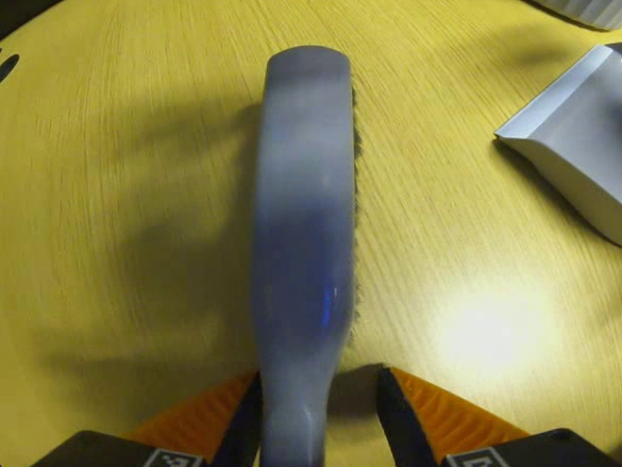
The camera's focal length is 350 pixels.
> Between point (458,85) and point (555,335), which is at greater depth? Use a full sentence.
Of the pair point (458,85) and point (555,335), the one farther out is point (458,85).
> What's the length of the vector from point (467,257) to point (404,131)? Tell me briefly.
The estimated distance from point (404,131) to point (467,257) is 74 millimetres.
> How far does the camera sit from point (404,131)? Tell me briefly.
The camera sees point (404,131) at a depth of 153 millimetres.
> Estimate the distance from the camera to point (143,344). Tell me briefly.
Along the camera's viewing axis, point (143,344) is 131 millimetres out.
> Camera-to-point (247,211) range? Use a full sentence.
Seen from the camera, point (247,211) lies at a depth of 142 millimetres.
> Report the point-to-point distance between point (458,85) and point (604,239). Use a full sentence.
The real-world distance between point (458,85) and point (604,239) is approximately 129 millimetres.
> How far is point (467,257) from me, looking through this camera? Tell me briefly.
Point (467,257) has a depth from the camera of 137 millimetres.
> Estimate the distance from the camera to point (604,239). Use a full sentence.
As far as I can tell, point (604,239) is 134 millimetres from the camera.
